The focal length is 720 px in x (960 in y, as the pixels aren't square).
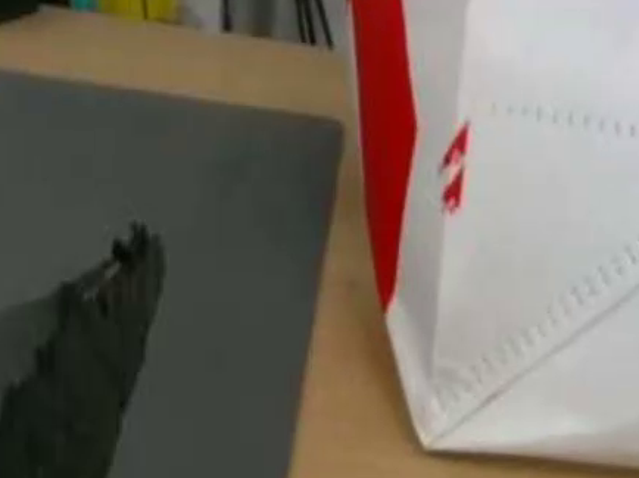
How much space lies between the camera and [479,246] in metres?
0.24

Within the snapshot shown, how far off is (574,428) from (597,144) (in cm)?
7.4

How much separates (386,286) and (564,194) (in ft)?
0.25

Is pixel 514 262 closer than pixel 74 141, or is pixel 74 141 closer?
pixel 514 262

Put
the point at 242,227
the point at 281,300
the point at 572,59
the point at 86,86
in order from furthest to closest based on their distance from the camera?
1. the point at 86,86
2. the point at 242,227
3. the point at 281,300
4. the point at 572,59

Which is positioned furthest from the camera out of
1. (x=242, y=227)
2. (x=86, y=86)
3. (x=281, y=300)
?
(x=86, y=86)

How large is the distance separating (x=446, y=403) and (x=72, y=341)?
0.17m

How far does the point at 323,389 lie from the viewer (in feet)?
0.92

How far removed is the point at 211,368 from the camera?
0.930 ft

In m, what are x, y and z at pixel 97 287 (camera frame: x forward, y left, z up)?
(0.112, 0.033, -0.006)

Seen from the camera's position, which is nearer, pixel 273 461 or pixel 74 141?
pixel 273 461

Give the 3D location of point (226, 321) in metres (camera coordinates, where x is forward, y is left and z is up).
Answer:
(0.314, 0.040, -0.027)

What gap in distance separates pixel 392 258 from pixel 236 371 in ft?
0.23

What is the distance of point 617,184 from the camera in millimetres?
223

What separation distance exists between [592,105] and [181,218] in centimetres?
24.0

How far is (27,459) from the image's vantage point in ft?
0.30

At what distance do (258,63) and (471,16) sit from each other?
519mm

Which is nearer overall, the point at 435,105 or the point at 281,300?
the point at 435,105

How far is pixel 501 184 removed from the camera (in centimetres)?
23.2

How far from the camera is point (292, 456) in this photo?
24.6 cm

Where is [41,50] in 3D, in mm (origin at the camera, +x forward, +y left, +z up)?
(667, 247, 126)

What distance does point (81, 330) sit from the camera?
0.10 metres

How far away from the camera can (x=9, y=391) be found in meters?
0.09
